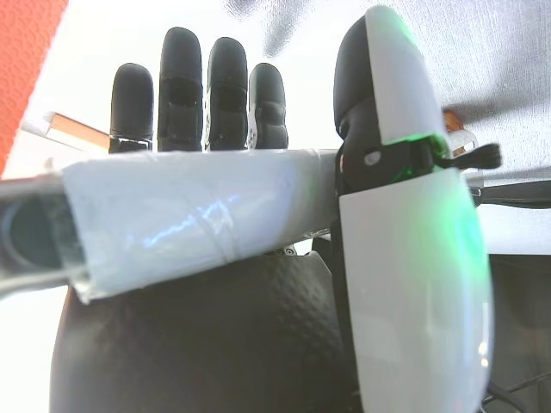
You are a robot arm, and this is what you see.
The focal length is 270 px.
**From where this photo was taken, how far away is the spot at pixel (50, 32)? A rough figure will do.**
12 centimetres

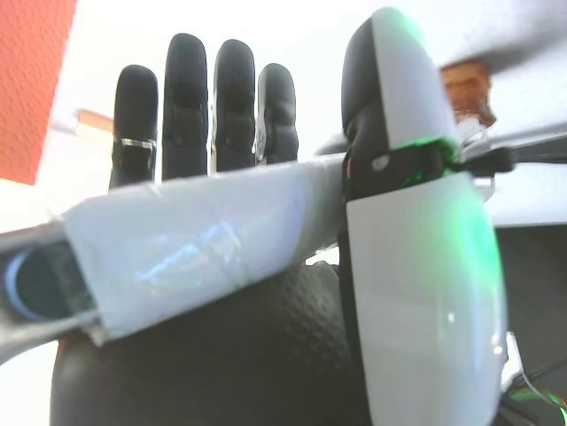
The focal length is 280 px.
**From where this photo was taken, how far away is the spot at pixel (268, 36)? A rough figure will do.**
16 centimetres

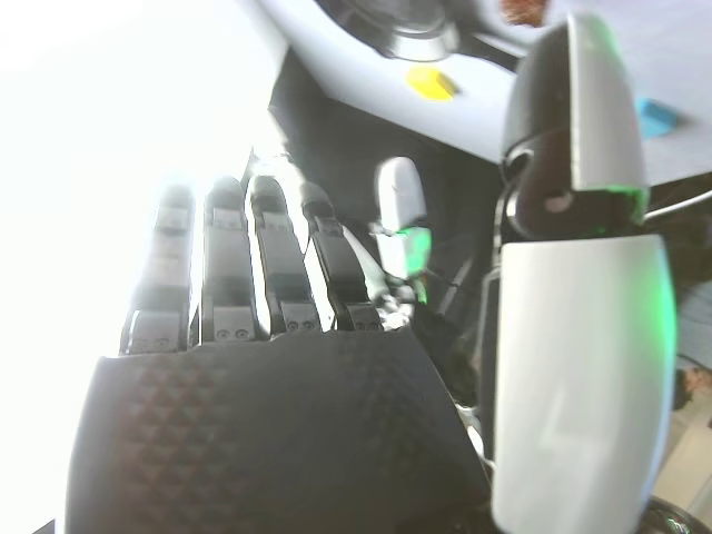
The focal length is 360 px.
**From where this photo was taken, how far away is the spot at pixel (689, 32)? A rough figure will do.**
21 centimetres

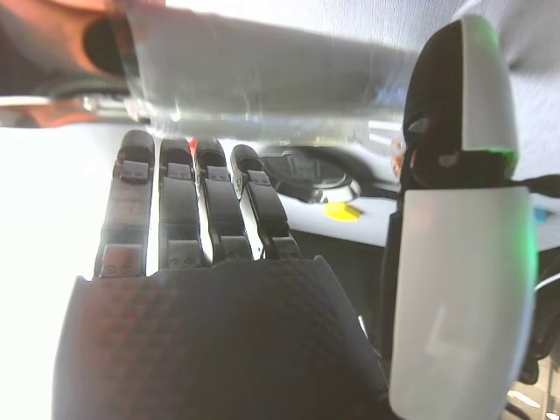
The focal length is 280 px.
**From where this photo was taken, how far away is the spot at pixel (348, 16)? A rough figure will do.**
15 centimetres

